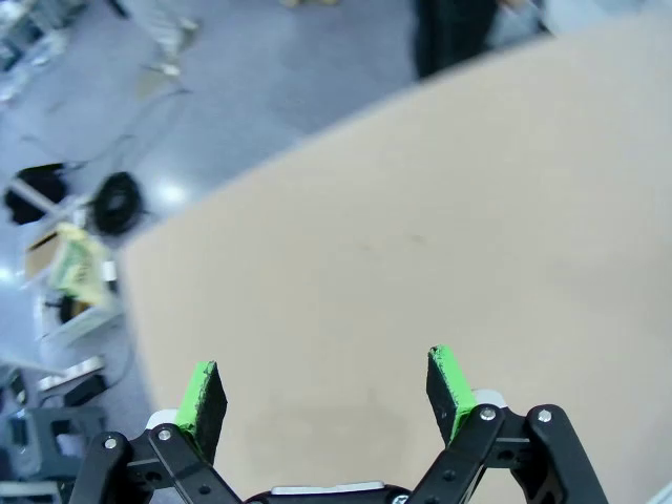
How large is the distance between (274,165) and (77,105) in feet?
9.618

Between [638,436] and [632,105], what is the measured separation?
0.442 meters

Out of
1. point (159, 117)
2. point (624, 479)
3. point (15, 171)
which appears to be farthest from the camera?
point (15, 171)

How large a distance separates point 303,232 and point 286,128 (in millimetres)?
1392

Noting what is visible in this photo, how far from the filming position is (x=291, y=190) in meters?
0.471

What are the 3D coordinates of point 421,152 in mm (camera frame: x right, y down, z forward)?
(105, -128, 447)

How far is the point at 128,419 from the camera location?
1.450 m

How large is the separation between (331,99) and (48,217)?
68.78 inches

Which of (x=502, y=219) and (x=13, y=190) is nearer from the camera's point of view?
(x=502, y=219)

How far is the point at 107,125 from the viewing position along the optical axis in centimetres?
212.7

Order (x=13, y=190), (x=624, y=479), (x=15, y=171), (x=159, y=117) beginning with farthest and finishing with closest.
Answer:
(x=15, y=171) > (x=159, y=117) > (x=13, y=190) > (x=624, y=479)

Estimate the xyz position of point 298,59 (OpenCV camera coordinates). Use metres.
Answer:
(-0.199, -1.068, 1.860)

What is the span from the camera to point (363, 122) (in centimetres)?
48.0

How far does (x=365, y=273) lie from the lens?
0.415 m

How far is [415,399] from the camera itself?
358mm

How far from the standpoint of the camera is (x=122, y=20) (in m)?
2.731

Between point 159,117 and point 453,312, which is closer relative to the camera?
point 453,312

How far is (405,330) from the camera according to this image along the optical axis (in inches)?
15.15

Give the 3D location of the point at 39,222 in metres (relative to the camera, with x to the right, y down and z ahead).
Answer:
(-1.814, -0.217, 1.827)

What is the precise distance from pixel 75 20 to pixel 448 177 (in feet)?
17.159

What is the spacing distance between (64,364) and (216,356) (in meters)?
1.869

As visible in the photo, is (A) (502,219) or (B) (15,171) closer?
(A) (502,219)

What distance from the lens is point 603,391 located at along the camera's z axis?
310 mm
